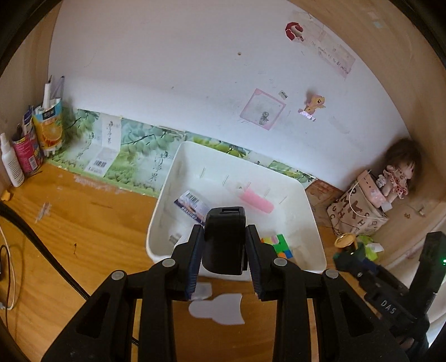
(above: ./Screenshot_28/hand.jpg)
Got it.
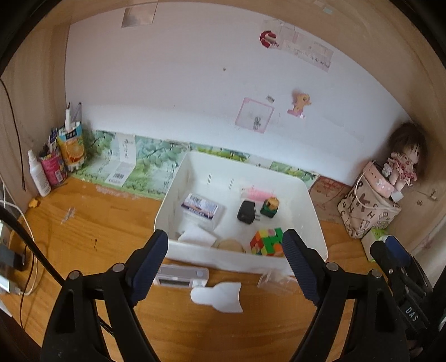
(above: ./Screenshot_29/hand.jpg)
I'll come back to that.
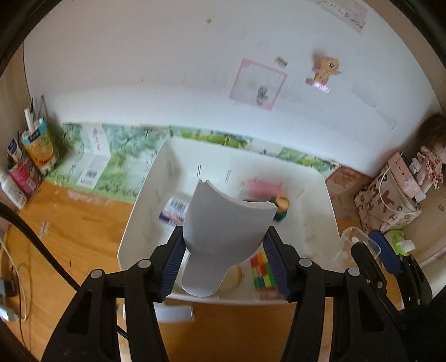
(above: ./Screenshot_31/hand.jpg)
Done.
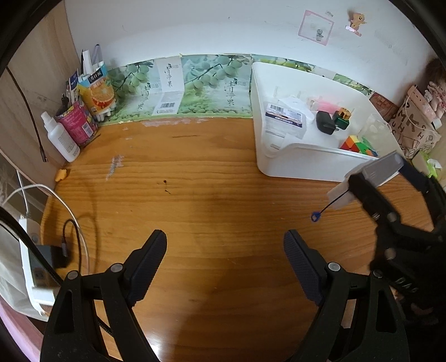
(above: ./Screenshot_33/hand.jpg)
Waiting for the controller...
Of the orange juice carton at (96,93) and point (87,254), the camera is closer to point (87,254).
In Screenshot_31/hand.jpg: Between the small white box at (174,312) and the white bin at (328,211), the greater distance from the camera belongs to the white bin.
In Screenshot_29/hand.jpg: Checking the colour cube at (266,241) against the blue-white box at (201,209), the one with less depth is the colour cube.
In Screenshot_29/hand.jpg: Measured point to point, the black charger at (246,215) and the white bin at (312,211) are 6.0 inches apart.
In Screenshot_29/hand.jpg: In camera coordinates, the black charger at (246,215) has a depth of 14.9 inches.
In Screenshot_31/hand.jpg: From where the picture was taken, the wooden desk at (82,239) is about 8.6 inches away.
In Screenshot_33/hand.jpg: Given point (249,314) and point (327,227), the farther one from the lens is point (327,227).
